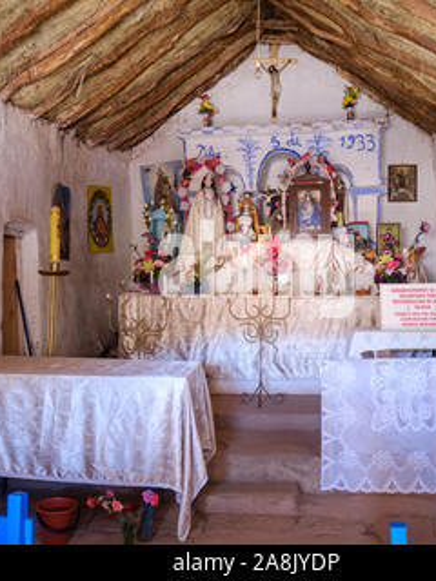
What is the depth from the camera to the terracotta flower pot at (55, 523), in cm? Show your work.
Edges: (57, 496), (57, 544)
True span parallel to the image plane ≈ 29.1 cm
Apparent span = 544 - 496 = 48 px
Focal length ≈ 540 px
Distance = focal length × true span / apparent span = 540 × 29.1 / 48 = 327.4 cm
